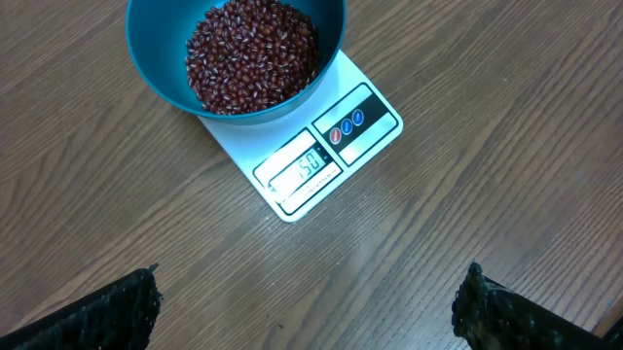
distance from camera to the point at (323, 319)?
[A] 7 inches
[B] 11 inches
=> B
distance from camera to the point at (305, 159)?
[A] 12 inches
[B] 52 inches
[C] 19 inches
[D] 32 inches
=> A
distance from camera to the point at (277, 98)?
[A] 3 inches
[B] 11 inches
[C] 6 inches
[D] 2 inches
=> B
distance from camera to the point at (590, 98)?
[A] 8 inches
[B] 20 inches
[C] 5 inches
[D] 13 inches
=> D
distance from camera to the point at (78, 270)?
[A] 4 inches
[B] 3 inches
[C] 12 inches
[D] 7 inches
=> C
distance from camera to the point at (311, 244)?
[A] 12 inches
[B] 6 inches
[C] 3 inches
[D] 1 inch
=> A
